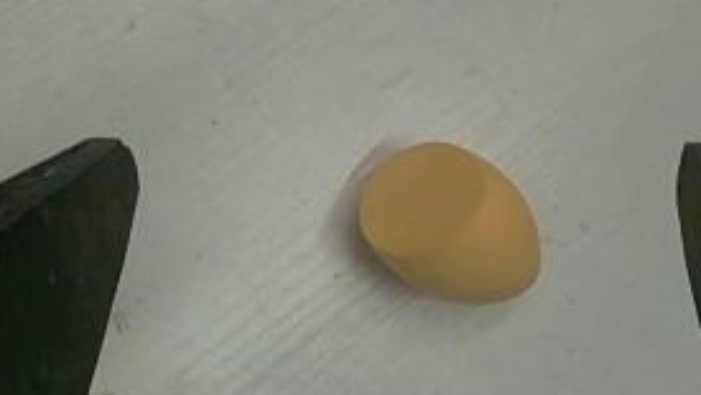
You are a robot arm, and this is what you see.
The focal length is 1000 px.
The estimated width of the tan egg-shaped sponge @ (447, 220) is 2.0 inches.
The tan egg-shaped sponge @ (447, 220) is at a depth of 10.5 inches.
